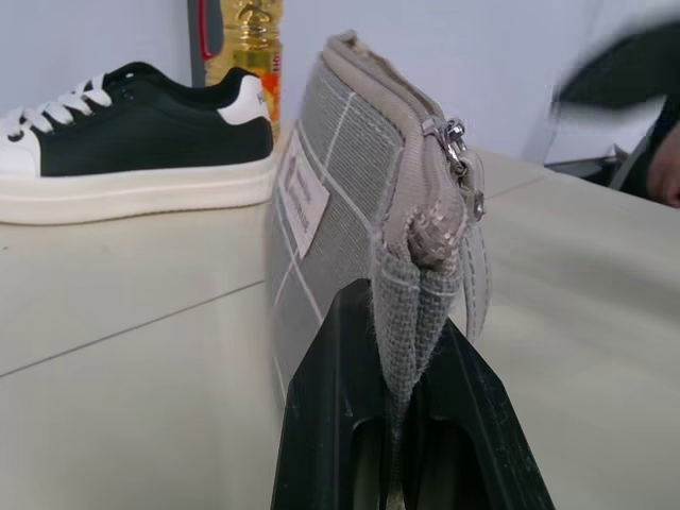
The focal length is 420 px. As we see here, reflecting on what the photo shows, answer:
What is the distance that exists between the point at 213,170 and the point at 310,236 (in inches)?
9.24

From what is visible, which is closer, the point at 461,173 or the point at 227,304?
the point at 461,173

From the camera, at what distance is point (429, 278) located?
62 mm

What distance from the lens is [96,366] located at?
199mm

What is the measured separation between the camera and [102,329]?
220mm

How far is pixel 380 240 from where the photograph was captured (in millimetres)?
64

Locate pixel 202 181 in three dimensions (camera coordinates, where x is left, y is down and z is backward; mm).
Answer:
(113, -63, -348)

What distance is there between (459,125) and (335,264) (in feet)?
0.179

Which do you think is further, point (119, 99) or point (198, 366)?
point (119, 99)

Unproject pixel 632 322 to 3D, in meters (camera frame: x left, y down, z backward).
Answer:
(-0.199, 0.044, -0.283)

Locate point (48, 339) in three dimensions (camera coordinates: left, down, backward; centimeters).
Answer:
(14.6, 4.1, -21.0)

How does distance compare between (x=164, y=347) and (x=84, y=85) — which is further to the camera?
(x=84, y=85)

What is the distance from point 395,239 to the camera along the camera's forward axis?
62mm

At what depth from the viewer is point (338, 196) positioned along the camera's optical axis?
0.433 feet

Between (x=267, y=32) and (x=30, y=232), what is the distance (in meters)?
0.380

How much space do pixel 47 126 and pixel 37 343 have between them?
0.169 m

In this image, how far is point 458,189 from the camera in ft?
0.248

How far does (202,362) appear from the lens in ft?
0.684

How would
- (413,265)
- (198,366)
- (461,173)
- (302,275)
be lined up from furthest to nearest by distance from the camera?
(198,366) → (302,275) → (461,173) → (413,265)

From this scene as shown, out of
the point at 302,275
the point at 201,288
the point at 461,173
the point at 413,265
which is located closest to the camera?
the point at 413,265

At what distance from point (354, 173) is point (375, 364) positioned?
0.075 m

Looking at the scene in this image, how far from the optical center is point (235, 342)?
224 millimetres
